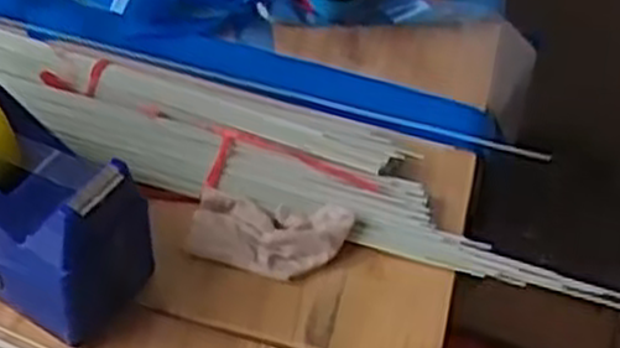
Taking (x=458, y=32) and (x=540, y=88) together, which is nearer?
(x=458, y=32)

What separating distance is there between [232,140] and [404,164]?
0.353 ft

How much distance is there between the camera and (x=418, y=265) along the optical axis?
57.7 cm

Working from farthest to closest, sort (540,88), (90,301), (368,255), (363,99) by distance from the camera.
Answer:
(540,88), (363,99), (368,255), (90,301)

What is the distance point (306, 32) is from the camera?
715mm

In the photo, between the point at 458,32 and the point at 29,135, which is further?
the point at 458,32

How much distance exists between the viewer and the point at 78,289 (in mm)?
487

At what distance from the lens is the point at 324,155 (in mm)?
609

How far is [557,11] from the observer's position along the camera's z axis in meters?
1.40

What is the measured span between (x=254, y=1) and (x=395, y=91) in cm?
13.1

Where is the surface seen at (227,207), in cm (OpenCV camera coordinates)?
(-5.0, 2.0, 58.0)

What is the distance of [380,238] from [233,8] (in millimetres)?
226

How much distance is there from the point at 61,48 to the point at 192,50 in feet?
0.29

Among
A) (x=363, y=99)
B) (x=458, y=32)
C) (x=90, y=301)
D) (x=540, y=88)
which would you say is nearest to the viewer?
(x=90, y=301)

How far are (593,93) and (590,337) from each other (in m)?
0.87

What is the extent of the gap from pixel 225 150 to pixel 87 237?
0.502 ft

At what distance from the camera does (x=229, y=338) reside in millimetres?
536

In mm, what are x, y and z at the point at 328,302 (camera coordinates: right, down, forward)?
(10, 72, 547)

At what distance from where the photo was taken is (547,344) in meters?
0.80

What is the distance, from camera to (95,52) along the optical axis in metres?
0.66

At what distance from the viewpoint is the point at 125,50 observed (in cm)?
66.7

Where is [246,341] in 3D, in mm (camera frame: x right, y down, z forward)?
(-35, 92, 534)
